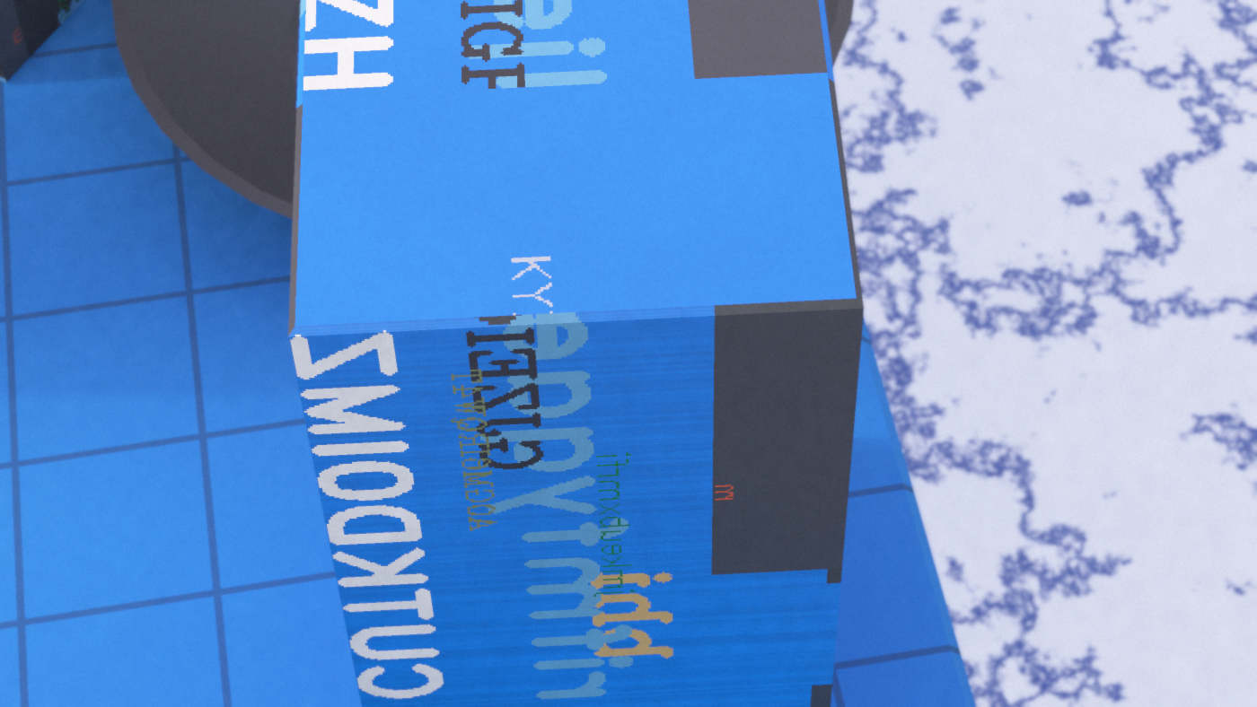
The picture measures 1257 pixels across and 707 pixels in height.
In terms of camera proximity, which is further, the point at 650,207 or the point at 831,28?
the point at 831,28

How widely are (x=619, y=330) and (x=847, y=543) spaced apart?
7.01 inches

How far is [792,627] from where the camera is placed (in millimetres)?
338

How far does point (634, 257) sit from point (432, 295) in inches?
0.88

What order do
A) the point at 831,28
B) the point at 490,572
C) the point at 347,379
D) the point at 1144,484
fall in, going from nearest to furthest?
1. the point at 347,379
2. the point at 490,572
3. the point at 831,28
4. the point at 1144,484

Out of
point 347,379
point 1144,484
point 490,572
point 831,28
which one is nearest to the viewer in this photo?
point 347,379

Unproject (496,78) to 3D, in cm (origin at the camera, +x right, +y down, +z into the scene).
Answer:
(-1.5, -3.2, 30.7)

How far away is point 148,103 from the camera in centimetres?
49.2

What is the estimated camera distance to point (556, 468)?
1.009 ft

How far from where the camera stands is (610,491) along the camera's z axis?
312 mm

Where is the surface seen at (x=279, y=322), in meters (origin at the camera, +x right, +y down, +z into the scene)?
(-0.064, -0.006, 0.489)

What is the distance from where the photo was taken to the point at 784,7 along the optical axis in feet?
1.026

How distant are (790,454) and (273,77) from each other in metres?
0.237

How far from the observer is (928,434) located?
4.565 feet

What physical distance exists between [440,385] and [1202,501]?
3.666 feet

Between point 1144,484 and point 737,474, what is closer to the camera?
point 737,474

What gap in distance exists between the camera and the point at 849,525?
1.509 ft

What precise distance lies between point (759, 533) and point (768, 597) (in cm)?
1.5

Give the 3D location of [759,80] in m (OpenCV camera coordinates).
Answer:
(0.015, -0.031, 0.306)

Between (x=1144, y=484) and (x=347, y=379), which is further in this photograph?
(x=1144, y=484)

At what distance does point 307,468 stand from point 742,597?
0.155 metres

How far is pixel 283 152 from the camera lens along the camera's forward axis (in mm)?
498

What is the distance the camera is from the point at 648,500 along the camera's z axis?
0.314m
